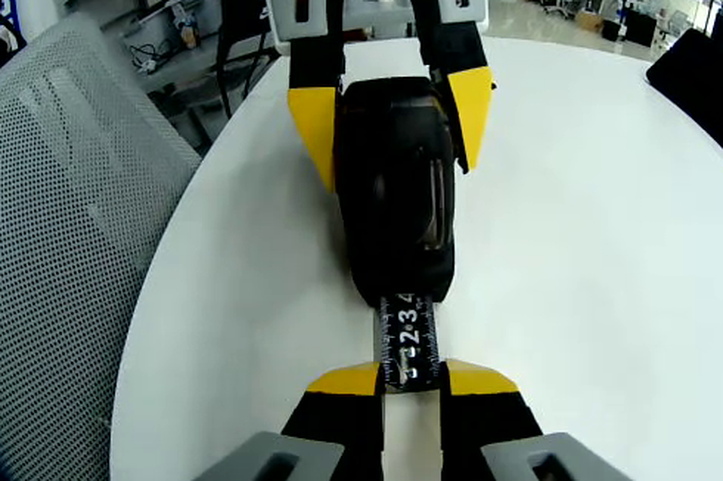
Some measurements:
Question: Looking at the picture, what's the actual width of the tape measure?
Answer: ~0.9 in

